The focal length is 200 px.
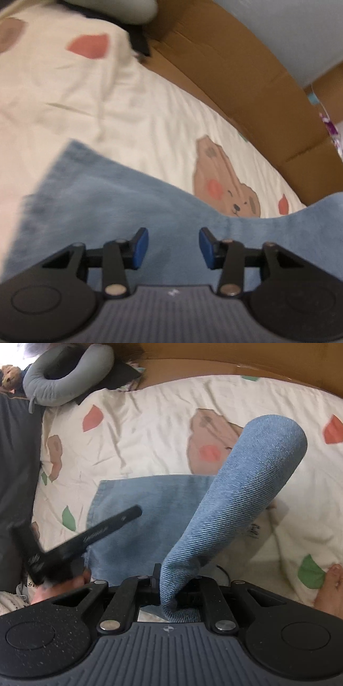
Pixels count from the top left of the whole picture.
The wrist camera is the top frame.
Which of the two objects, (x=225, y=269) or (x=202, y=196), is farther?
(x=202, y=196)

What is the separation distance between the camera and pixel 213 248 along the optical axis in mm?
99

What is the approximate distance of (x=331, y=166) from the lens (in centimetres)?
42.0

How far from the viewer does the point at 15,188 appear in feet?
0.504

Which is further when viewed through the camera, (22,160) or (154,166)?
(154,166)

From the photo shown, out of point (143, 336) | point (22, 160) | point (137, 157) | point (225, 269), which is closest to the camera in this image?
point (143, 336)

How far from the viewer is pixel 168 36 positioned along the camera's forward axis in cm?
42.9

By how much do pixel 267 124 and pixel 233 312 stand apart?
511 millimetres

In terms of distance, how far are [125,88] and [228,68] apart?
27.7 cm

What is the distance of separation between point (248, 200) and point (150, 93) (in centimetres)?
27.8

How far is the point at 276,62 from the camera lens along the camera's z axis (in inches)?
14.06

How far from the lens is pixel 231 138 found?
1.438ft

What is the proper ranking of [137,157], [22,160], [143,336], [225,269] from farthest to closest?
[137,157] → [22,160] → [225,269] → [143,336]

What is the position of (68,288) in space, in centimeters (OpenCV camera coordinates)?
(-3.6, 4.0, 5.1)

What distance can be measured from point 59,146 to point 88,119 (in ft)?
0.192

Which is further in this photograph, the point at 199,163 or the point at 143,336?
the point at 199,163

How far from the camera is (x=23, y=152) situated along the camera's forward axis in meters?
0.172

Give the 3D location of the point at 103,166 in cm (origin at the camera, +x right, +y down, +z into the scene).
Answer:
(-7.1, -0.5, 19.6)

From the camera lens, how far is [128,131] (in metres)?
0.271

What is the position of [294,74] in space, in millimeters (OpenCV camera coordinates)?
(334, -272, 399)

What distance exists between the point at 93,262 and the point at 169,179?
19.7cm

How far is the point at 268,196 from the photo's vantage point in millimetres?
420

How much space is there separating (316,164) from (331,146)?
7.3 centimetres
